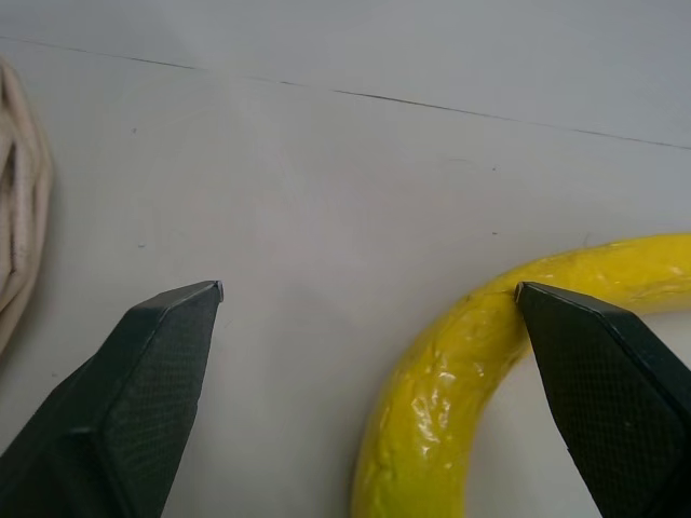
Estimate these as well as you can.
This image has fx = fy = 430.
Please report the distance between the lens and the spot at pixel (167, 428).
roughly 70mm
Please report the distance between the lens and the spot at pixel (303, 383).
roughly 111mm
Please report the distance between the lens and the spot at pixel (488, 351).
roughly 95mm
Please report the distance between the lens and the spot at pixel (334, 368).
roughly 114mm
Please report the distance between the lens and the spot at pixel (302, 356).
roughly 116mm
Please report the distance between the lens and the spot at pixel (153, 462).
roughly 65mm
